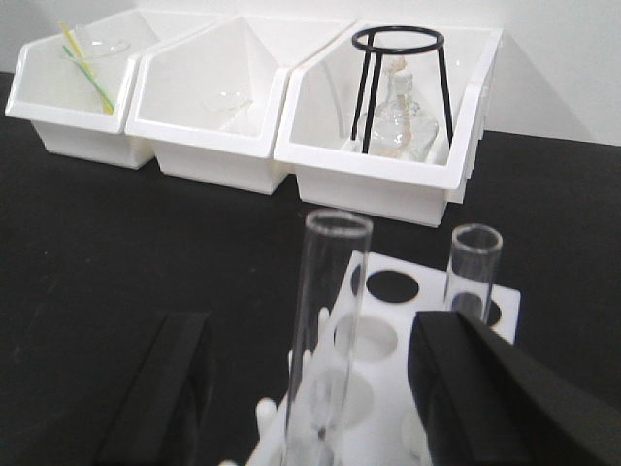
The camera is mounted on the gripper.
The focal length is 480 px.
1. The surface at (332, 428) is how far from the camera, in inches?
Approximately 5.7 inches.
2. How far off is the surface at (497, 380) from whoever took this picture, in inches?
Approximately 3.5 inches.
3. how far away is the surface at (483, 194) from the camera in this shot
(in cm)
Approximately 45.2 centimetres.
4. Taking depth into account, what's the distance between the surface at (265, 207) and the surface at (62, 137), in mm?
Approximately 256 millimetres.
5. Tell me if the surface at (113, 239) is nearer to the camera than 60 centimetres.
Yes.
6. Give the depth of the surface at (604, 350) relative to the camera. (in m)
Approximately 0.302 metres.
